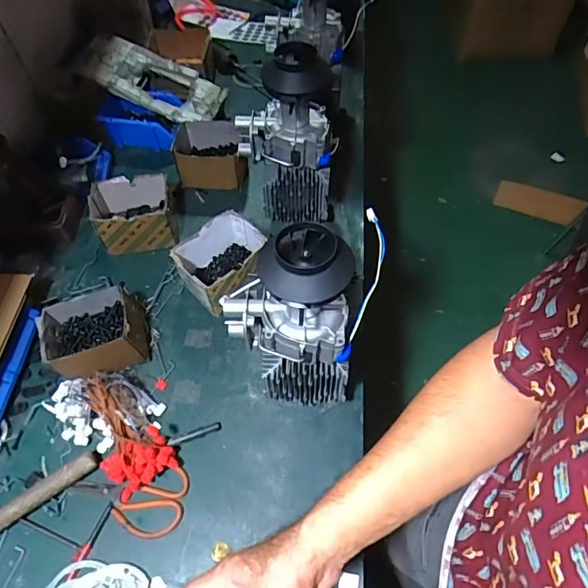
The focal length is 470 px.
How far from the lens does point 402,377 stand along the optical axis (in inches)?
65.61

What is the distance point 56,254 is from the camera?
3.057ft

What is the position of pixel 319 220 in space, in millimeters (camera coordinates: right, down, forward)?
(49, -143, 911)

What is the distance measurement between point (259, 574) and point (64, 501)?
1.397ft

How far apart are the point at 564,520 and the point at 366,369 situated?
142.8 cm

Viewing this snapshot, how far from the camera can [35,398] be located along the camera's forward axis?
0.772 meters

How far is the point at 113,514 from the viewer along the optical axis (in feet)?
2.199

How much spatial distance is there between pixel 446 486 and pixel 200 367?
0.491 metres

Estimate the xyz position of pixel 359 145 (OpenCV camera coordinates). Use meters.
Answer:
(0.159, -0.360, 1.138)

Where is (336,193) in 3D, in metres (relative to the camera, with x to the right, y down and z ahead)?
(0.091, -0.215, 1.004)

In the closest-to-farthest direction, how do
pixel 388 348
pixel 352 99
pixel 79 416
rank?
pixel 79 416
pixel 352 99
pixel 388 348

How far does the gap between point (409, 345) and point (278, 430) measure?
1.045 m

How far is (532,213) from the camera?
1852 mm

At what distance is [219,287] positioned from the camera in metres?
0.780

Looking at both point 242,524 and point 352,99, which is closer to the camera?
point 242,524

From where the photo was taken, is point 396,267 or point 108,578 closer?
point 108,578

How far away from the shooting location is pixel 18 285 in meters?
0.767

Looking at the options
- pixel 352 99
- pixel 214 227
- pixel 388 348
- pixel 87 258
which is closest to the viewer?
pixel 214 227

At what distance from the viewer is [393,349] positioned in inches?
66.14

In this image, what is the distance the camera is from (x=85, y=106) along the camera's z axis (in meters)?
1.066

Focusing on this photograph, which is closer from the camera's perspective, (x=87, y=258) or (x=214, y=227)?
(x=214, y=227)

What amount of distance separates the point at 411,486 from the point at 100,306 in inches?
23.23

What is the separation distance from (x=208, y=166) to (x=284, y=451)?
0.564 metres
